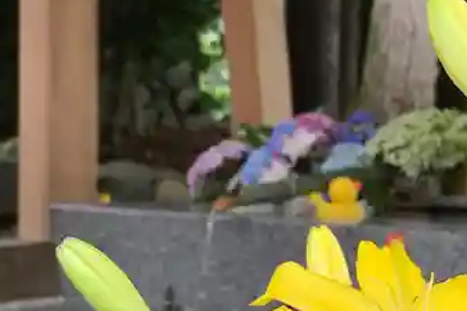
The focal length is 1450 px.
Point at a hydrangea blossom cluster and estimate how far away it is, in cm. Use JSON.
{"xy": [289, 148], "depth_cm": 388.0}
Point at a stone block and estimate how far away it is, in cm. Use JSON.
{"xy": [243, 271], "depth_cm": 342.7}
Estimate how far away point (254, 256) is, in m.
3.406
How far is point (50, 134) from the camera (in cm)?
417.7
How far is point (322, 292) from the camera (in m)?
2.262
